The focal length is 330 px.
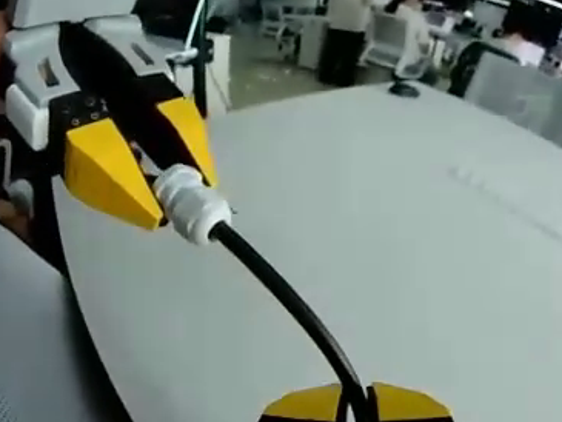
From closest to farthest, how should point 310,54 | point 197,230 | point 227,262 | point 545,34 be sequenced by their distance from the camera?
point 197,230 → point 227,262 → point 545,34 → point 310,54

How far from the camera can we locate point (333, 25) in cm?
316.2

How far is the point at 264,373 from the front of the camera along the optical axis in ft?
0.793

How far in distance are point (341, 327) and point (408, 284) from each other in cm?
9.5

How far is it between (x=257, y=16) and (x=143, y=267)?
5.523 m

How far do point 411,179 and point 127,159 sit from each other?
469 millimetres

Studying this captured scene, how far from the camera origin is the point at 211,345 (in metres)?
0.261

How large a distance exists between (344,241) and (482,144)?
53.3cm

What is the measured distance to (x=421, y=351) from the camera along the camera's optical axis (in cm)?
25.2

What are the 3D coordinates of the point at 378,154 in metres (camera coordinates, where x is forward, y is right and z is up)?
(0.561, 0.171, 0.102)

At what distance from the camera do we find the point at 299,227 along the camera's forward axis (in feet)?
1.281

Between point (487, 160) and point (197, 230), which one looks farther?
point (487, 160)

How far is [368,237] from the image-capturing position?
378 millimetres

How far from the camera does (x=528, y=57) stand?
2228mm

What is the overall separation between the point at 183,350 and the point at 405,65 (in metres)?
2.956

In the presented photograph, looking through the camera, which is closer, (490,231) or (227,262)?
(227,262)

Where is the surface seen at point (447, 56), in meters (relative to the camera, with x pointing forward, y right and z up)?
(3.198, 1.874, 1.892)

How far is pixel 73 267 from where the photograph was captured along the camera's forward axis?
1.070 feet

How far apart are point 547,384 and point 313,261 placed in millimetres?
281

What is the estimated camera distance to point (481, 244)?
0.371 metres

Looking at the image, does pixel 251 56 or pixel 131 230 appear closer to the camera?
pixel 131 230

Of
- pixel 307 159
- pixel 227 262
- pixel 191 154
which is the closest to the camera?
pixel 191 154

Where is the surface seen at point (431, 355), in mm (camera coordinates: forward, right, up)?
(248, 131, -130)
